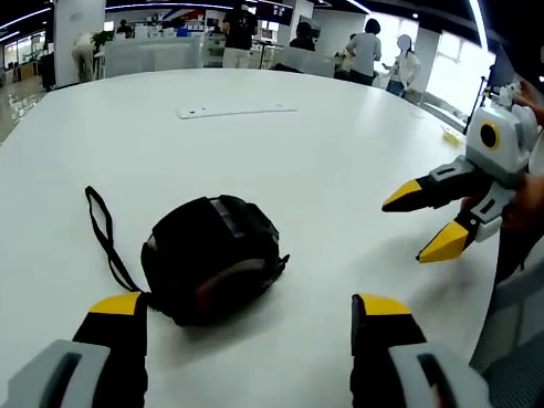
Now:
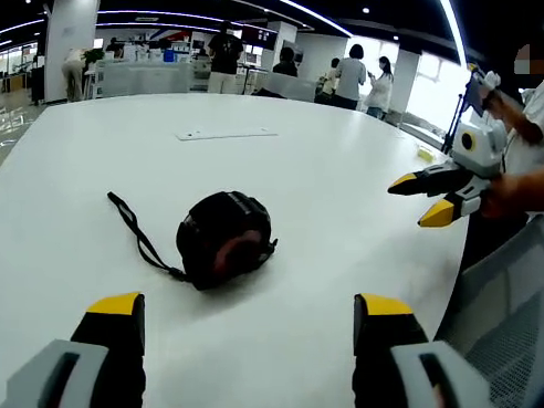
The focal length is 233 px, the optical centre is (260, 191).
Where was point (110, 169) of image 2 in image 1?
[96, 158]
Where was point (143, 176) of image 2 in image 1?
[131, 164]
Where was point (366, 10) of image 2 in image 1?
out of view
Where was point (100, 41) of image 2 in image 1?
[110, 24]
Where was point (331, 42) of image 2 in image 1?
[349, 18]
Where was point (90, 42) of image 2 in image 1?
[99, 26]
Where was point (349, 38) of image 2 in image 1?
[367, 14]
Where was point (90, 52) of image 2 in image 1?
[98, 35]
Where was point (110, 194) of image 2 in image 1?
[88, 188]
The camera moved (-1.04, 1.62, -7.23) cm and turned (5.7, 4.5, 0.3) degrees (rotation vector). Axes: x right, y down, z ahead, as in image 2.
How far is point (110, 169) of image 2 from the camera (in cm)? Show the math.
Same point in image 1: (96, 158)
Lens distortion: too large to triangulate
Depth ≈ 34.2 cm
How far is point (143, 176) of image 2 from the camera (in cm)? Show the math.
Same point in image 1: (131, 164)
Lens distortion: too large to triangulate
Depth ≈ 34.6 cm
